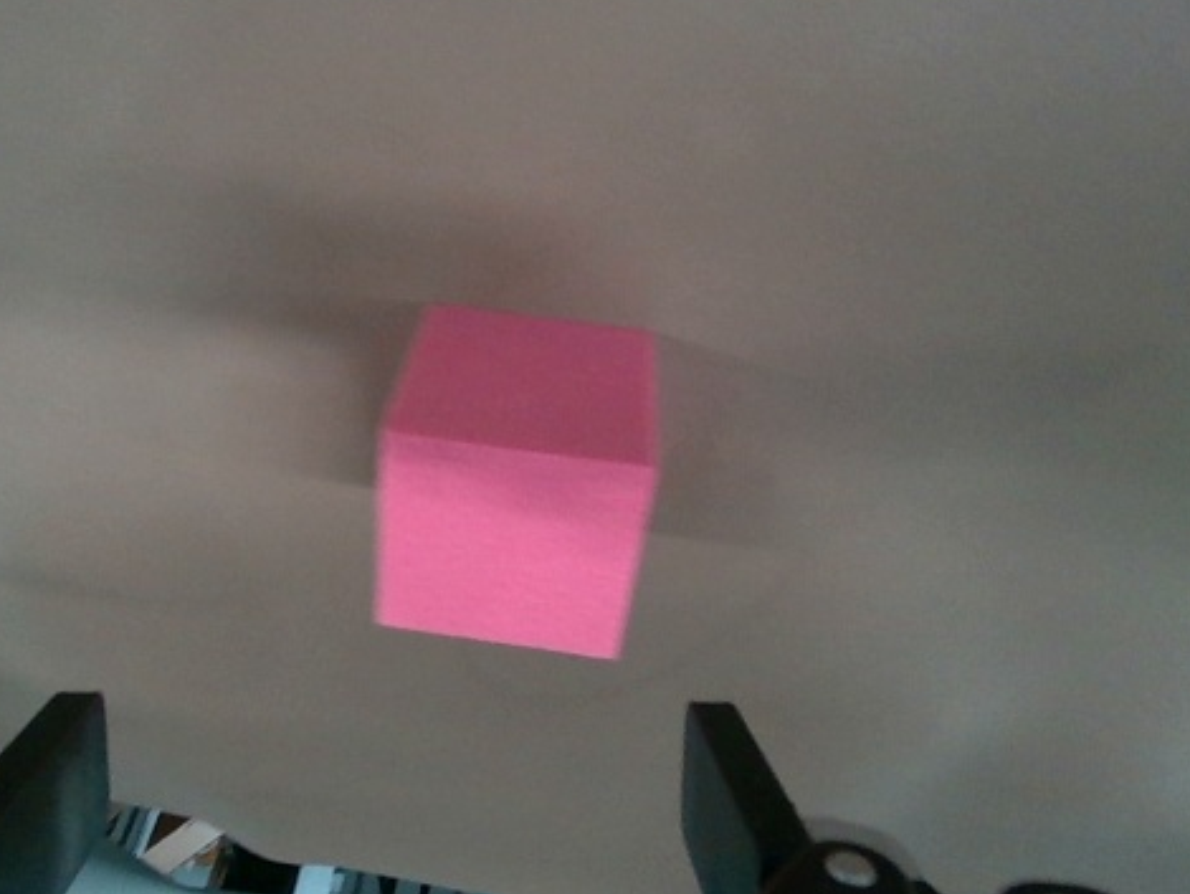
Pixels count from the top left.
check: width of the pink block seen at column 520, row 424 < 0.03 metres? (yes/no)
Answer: No
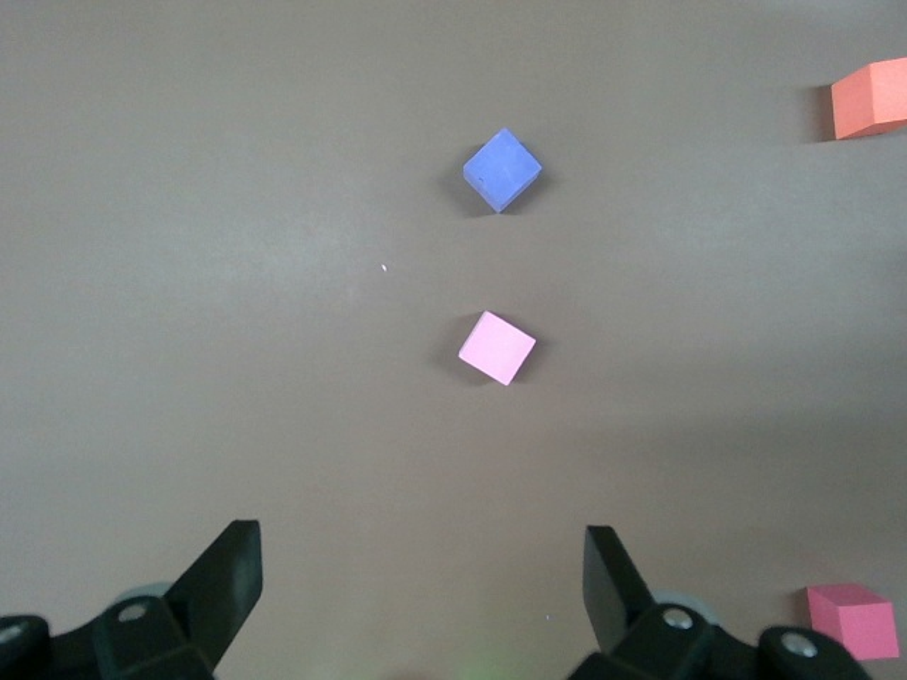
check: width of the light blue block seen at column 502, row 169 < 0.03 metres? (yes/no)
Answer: No
